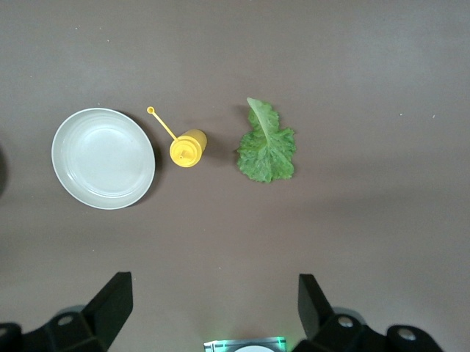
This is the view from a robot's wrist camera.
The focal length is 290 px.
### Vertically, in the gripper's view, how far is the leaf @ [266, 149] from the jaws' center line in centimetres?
6.7 up

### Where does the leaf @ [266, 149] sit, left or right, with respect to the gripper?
right

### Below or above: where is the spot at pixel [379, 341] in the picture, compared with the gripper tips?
below

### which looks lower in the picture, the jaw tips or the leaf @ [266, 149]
the jaw tips

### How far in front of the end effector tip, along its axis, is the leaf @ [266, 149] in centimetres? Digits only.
38.6

